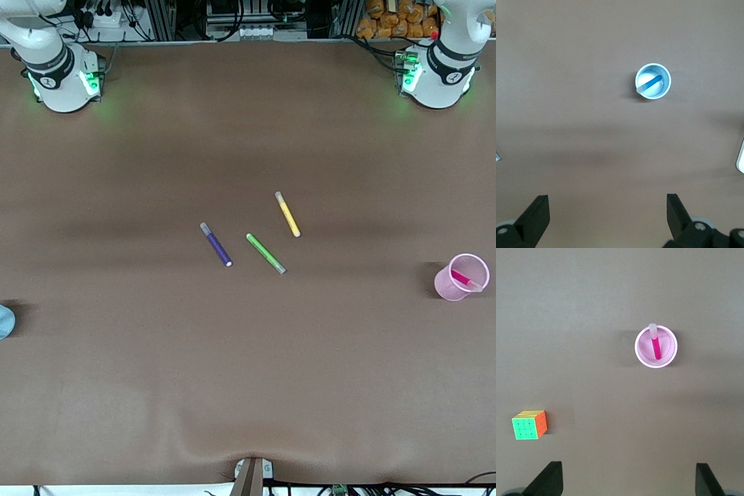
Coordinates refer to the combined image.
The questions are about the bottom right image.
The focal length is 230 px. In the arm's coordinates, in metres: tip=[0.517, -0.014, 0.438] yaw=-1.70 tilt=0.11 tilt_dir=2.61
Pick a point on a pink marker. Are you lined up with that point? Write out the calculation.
Pink marker: at (657, 348)
Where the gripper would land: (647, 382)
Gap right in the image ≈ 0.027 m
Gap up in the image ≈ 0.087 m
Image right, in the arm's axes = (cos(yaw), sin(yaw)) = (cos(-1.70), sin(-1.70)) = (-0.129, -0.992)
Image up, in the arm's axes = (-sin(yaw), cos(yaw)) = (0.992, -0.129)
Move = gap right * image right + gap up * image up = 0.027 * (-0.129, -0.992) + 0.087 * (0.992, -0.129) = (0.083, -0.038) m
Goal = tip + move = (0.517, -0.014) + (0.083, -0.038) = (0.600, -0.052) m
Length of the move = sqrt(0.083^2 + (-0.038)^2) = 0.091 m
Lined up (within 0.02 m)? 0.091 >= 0.02, so no
